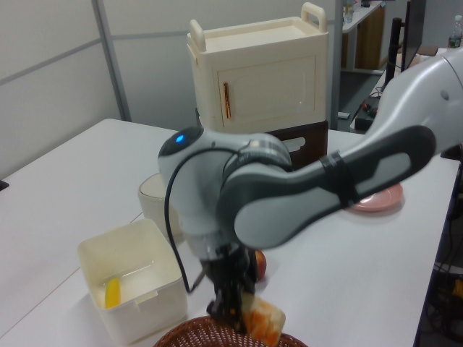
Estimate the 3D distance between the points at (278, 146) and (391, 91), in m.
0.155
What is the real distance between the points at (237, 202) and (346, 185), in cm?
12.3
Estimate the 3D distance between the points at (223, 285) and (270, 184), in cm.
24.7
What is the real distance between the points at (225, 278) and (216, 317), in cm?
6.8
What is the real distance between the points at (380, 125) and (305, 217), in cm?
13.4
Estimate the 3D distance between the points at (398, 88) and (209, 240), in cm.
31.4
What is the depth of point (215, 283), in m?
0.673
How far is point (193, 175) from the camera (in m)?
0.566
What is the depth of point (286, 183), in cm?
49.0
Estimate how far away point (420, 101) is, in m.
0.496
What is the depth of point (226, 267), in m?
0.651
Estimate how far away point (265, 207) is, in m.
0.488
